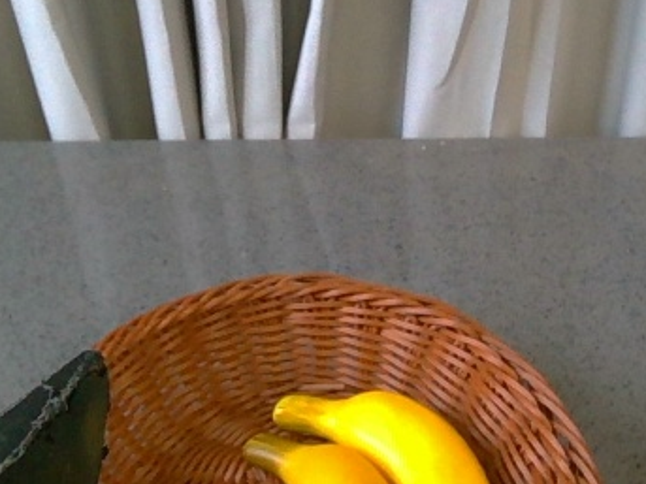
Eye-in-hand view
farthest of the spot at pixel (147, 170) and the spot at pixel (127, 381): the spot at pixel (147, 170)
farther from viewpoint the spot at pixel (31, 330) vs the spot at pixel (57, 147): the spot at pixel (57, 147)
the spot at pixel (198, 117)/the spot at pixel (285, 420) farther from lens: the spot at pixel (198, 117)
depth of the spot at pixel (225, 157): 24.6 inches
